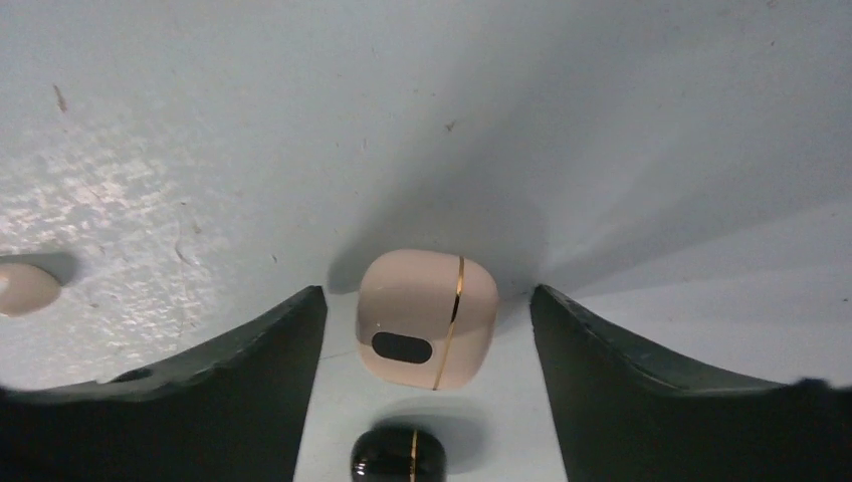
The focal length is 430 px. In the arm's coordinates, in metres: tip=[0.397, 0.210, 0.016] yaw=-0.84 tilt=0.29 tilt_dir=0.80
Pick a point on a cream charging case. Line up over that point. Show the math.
Cream charging case: pixel (427, 319)
Going straight down, the gripper lands at: (428, 292)
Gap right in the picture ~ 0.000 m
Gap up in the picture ~ 0.008 m, after correcting for the viewing angle (in raw pixels, the point is below the landing spot)
Picture right, in the arm's axes = (cos(yaw), sin(yaw)) = (cos(-0.84), sin(-0.84)) = (0.667, -0.745)
Picture up, in the arm's axes = (-sin(yaw), cos(yaw)) = (0.745, 0.667)
Move = gap right * picture right + gap up * picture up = 0.000 * (0.667, -0.745) + 0.008 * (0.745, 0.667) = (0.006, 0.005) m
New position = tip + move = (0.397, 0.210) + (0.006, 0.005) = (0.403, 0.215) m
Distance to move = sqrt(0.006**2 + 0.005**2) = 0.008 m
Lined up before the move (within 0.02 m)? 0.008 < 0.02, so yes
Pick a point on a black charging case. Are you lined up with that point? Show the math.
Black charging case: pixel (399, 457)
Going straight down, the gripper lands at: (428, 292)
Gap right in the picture ~ -0.012 m
Gap up in the picture ~ -0.086 m
Picture right, in the arm's axes = (cos(yaw), sin(yaw)) = (cos(-0.84), sin(-0.84)) = (0.667, -0.745)
Picture up, in the arm's axes = (-sin(yaw), cos(yaw)) = (0.745, 0.667)
Move = gap right * picture right + gap up * picture up = -0.012 * (0.667, -0.745) + (-0.086) * (0.745, 0.667) = (-0.072, -0.048) m
New position = tip + move = (0.397, 0.210) + (-0.072, -0.048) = (0.325, 0.162) m
Distance to move = sqrt((-0.072)**2 + (-0.048)**2) = 0.087 m
Lined up (within 0.02 m)? 0.087 >= 0.02, so no
